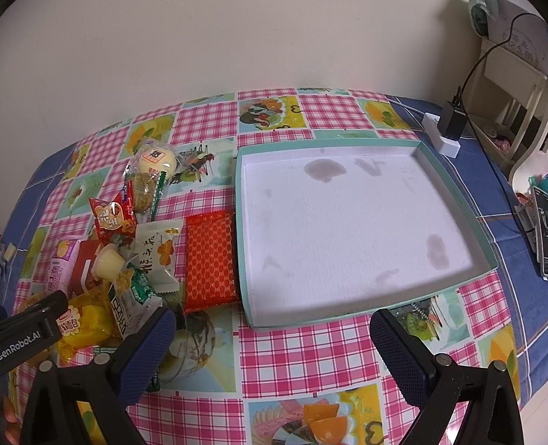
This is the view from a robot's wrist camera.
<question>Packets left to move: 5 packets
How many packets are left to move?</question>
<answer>5 packets</answer>
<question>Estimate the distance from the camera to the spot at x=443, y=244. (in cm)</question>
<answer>26.4 cm</answer>
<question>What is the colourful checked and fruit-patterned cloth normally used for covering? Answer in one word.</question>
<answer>Table</answer>
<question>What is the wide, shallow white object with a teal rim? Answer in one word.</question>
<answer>Tray</answer>
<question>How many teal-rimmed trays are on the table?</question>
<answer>There is one teal-rimmed tray on the table.</answer>
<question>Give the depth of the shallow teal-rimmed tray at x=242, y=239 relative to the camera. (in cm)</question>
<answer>26.3 cm</answer>
